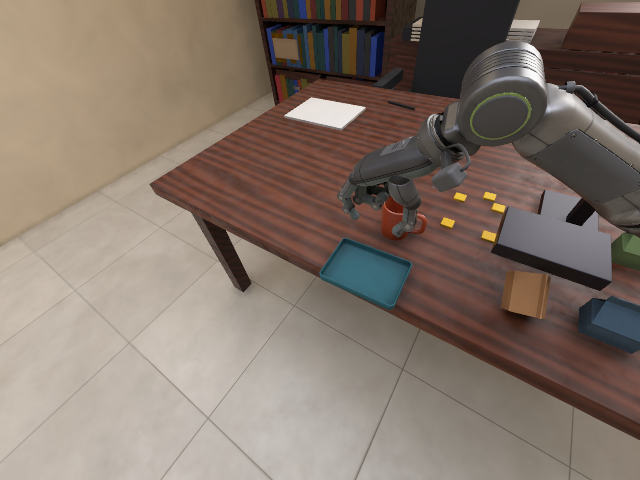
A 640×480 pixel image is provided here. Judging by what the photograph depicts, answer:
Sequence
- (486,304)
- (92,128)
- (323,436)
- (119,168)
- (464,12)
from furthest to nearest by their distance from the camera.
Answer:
(119,168), (92,128), (464,12), (323,436), (486,304)

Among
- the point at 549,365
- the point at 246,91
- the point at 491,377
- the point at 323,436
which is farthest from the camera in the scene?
the point at 246,91

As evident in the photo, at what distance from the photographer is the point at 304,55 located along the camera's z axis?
2543 mm

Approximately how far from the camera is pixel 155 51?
228.4 centimetres

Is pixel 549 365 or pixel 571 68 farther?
pixel 571 68

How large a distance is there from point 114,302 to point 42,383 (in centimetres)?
43.7

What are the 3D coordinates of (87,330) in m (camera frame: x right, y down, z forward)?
(-1.231, 0.479, 1.435)

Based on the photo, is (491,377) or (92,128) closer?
(491,377)

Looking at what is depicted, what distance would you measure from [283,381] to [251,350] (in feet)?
0.71

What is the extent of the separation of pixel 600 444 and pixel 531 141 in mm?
1341

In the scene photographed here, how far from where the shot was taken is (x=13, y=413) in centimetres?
119.3

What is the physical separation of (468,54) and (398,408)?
6.006ft

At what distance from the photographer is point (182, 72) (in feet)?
8.28

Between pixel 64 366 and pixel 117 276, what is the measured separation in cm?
52.3

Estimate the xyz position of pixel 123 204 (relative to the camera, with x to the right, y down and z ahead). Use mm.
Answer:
(-1559, -282, 2150)

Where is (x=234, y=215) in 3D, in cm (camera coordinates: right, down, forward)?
(-25.7, -7.4, 81.6)

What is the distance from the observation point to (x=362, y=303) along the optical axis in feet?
4.63

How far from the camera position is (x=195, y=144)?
8.937ft

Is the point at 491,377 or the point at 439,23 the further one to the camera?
the point at 439,23

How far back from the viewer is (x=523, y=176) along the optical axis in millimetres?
830

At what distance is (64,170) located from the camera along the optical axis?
2.07 meters

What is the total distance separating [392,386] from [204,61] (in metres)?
3.15

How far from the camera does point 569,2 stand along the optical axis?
2.03 m
